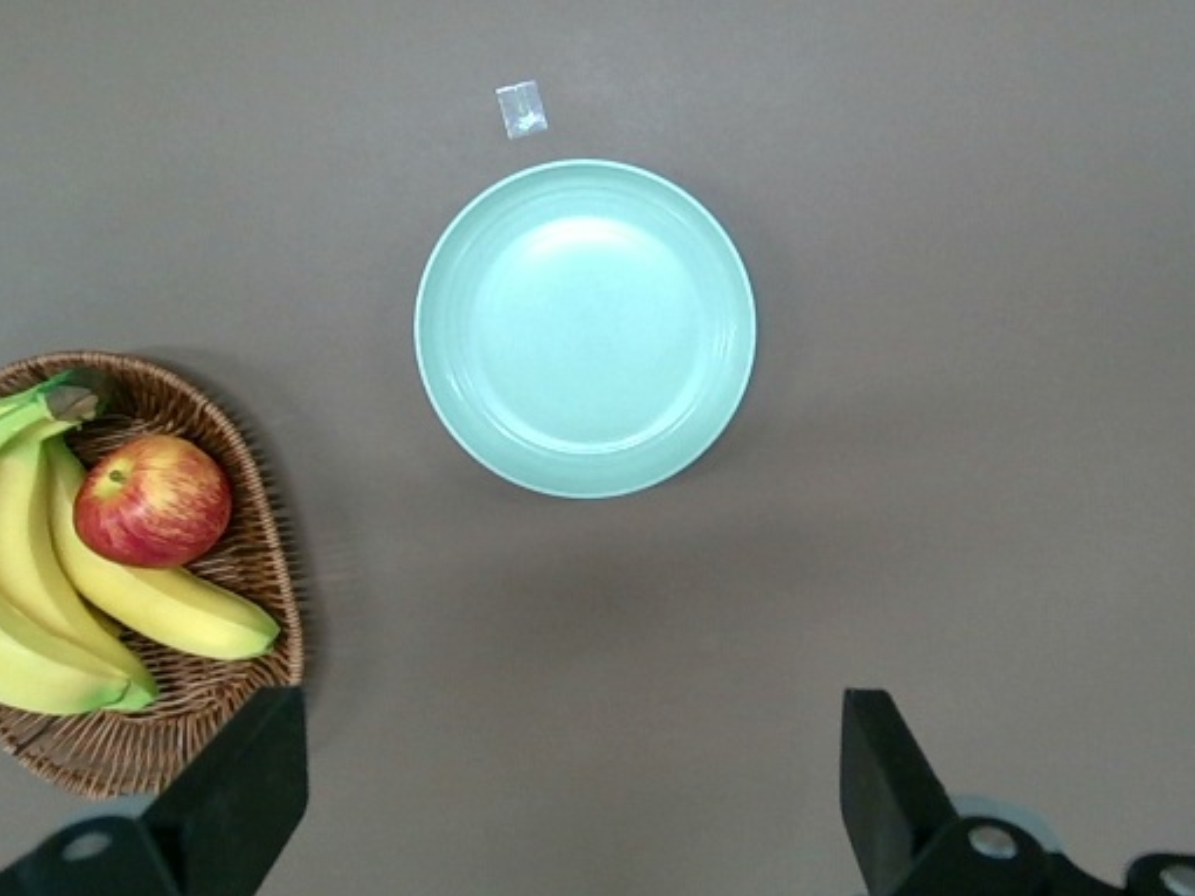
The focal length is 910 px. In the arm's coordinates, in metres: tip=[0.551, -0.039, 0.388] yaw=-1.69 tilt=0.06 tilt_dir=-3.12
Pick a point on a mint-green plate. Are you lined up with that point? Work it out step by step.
Mint-green plate: at (588, 314)
Spot straight below the gripper: (612, 376)
Gap right in the picture ≈ -0.013 m
Gap up in the picture ≈ 0.038 m
Picture right, in the arm's axes = (cos(yaw), sin(yaw)) = (cos(-1.69), sin(-1.69)) = (-0.119, -0.993)
Picture up, in the arm's axes = (-sin(yaw), cos(yaw)) = (0.993, -0.119)
Move = gap right * picture right + gap up * picture up = -0.013 * (-0.119, -0.993) + 0.038 * (0.993, -0.119) = (0.039, 0.008) m
Goal = tip + move = (0.551, -0.039) + (0.039, 0.008) = (0.590, -0.031) m
Length of the move = sqrt(0.039^2 + 0.008^2) = 0.040 m
Lined up (within 0.02 m)? 0.040 >= 0.02, so no
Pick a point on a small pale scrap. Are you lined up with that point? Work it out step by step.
Small pale scrap: at (520, 99)
Spot straight below the gripper: (612, 376)
Gap right in the picture ≈ -0.050 m
Gap up in the picture ≈ 0.165 m
Picture right, in the arm's axes = (cos(yaw), sin(yaw)) = (cos(-1.69), sin(-1.69)) = (-0.119, -0.993)
Picture up, in the arm's axes = (-sin(yaw), cos(yaw)) = (0.993, -0.119)
Move = gap right * picture right + gap up * picture up = -0.050 * (-0.119, -0.993) + 0.165 * (0.993, -0.119) = (0.170, 0.030) m
Goal = tip + move = (0.551, -0.039) + (0.170, 0.030) = (0.721, -0.009) m
Length of the move = sqrt(0.170^2 + 0.030^2) = 0.173 m
Lined up (within 0.02 m)? 0.173 >= 0.02, so no
